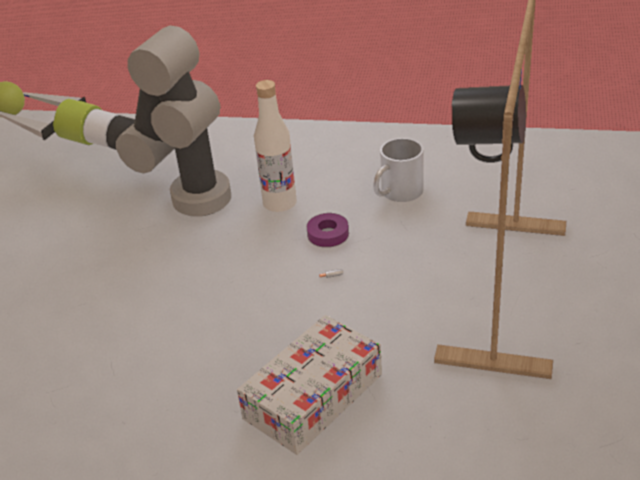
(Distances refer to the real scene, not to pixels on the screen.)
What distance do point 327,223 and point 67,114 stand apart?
509 mm

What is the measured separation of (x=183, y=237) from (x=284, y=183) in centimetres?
19.3

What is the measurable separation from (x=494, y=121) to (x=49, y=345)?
72.3 centimetres

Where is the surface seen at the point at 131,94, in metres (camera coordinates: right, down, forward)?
(-0.710, -0.548, 3.469)

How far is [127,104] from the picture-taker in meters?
3.410

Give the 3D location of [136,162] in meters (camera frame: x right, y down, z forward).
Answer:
(-0.320, -0.135, 1.606)

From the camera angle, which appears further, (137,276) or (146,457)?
(137,276)

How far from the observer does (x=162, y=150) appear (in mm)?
1595

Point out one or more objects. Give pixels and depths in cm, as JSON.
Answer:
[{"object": "bottle", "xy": [273, 152], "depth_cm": 151.8}, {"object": "mug", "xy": [400, 173], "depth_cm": 155.2}]

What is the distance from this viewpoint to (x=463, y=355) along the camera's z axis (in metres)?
1.276

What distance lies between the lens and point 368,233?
1527 millimetres

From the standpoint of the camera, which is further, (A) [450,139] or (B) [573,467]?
(A) [450,139]

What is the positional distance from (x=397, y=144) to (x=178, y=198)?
390mm

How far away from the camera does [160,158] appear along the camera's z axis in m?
1.600

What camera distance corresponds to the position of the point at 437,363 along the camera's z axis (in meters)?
1.281

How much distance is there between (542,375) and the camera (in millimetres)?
1243

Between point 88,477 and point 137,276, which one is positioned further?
point 137,276

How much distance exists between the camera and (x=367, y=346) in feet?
4.057
